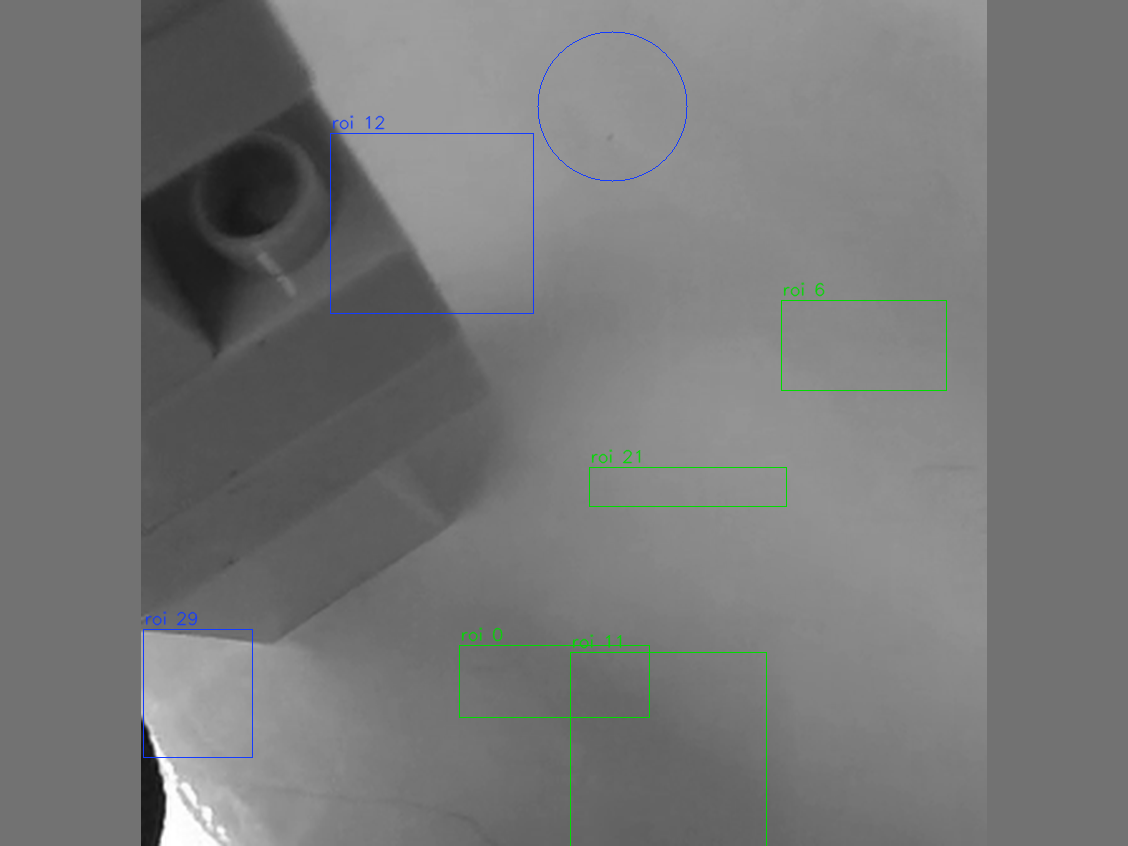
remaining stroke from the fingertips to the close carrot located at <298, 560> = 3 cm
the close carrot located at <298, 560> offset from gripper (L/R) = left 4 cm
